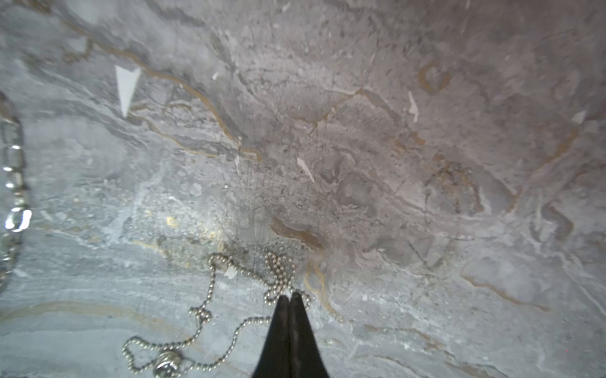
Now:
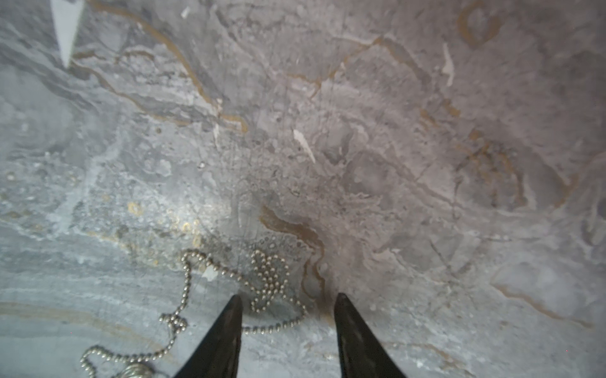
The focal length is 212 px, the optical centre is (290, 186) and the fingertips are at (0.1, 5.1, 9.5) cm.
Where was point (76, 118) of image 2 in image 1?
[130, 153]
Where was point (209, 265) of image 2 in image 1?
[230, 265]
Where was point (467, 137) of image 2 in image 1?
[432, 159]
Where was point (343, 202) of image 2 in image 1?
[337, 212]
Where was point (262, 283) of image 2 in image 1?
[273, 280]
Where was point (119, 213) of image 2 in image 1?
[159, 225]
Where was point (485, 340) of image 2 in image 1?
[460, 323]
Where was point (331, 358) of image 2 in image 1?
[332, 342]
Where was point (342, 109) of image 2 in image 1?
[334, 141]
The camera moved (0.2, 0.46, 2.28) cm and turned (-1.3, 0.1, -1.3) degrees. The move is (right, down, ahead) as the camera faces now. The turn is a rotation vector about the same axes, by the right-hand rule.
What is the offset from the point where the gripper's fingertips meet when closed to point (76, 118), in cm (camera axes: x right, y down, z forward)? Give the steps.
Same point in image 1: (130, 153)
Lens distortion: small
Without the rotation = (130, 153) rotated by (1.3, -0.1, 1.3) degrees = (130, 144)
Shift in x = 130 - 76 = 54 px
Pixels from centre = 130 - 290 = -160 px
Depth = (focal length * move right - pixels from centre * move ahead) / shift = (212 * 0.2 - (-160) * 2.28) / 54 = (42.4 - (-364.8)) / 54 = 407.2 / 54 = 7.5 cm
Right of the camera = (x - centre x) * depth / focal length = (76 - 290) * 7.5 / 212 = -7.6 cm
Down from the camera = (y - centre y) * depth / focal length = (118 - 186) * 7.5 / 212 = -2.4 cm
From the fingertips = (right, down, depth) - fingertips = (-7.6, -2.4, 7.5) - (0.1, 5.1, 9.5) = (-7.7, -7.5, -2.0) cm
Between the fingers? no
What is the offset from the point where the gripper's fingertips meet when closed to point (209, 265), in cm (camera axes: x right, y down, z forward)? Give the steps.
Same point in image 1: (230, 265)
Lens distortion: small
Without the rotation = (230, 265) rotated by (1.3, -0.1, 1.3) degrees = (228, 258)
Shift in x = 228 - 209 = 19 px
Pixels from centre = 228 - 290 = -62 px
Depth = (focal length * move right - pixels from centre * move ahead) / shift = (212 * 0.2 - (-62) * 2.28) / 19 = (42.4 - (-141.36)) / 19 = 183.76 / 19 = 9.7 cm
Right of the camera: about -3.7 cm
Down from the camera: about 3.3 cm
From the fingertips = (right, down, depth) - fingertips = (-3.7, 3.3, 9.7) - (0.1, 5.1, 9.5) = (-3.8, -1.8, 0.2) cm
Between the fingers? maybe
